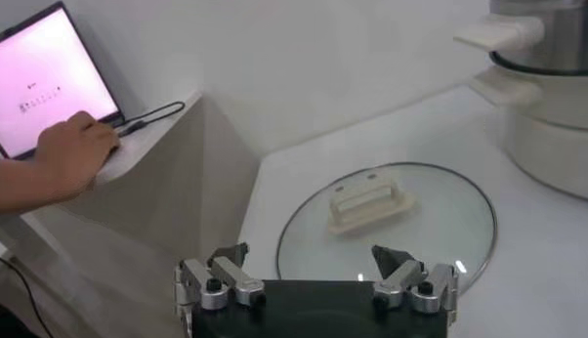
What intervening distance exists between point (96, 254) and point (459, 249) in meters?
1.00

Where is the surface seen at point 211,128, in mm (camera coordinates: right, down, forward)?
(-190, -93, 744)

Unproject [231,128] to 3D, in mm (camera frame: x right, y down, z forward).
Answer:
(-144, -93, 743)

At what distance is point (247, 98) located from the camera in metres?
0.70

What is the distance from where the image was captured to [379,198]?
403 mm

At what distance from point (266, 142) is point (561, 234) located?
567 mm

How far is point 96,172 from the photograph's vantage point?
0.43 m

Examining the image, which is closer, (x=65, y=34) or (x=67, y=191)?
(x=67, y=191)

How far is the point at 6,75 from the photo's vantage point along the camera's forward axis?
0.68 metres

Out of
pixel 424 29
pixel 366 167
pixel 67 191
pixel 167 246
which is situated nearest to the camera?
pixel 67 191

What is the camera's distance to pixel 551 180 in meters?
0.35

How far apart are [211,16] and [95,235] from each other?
0.70 metres

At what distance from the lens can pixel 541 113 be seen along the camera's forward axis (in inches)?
12.47

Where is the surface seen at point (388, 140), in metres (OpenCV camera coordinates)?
(0.175, -0.053, 0.595)

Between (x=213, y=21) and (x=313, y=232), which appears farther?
(x=213, y=21)

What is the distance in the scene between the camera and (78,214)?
2.904 ft

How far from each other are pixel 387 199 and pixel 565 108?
0.20 meters

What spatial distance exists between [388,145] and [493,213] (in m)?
0.25

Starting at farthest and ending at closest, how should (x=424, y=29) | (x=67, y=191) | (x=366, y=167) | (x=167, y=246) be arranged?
(x=167, y=246) > (x=424, y=29) > (x=366, y=167) > (x=67, y=191)

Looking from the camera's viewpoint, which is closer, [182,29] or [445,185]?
[445,185]

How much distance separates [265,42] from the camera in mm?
644

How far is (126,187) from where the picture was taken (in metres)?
0.83

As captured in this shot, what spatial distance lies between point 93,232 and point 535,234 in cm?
101.6
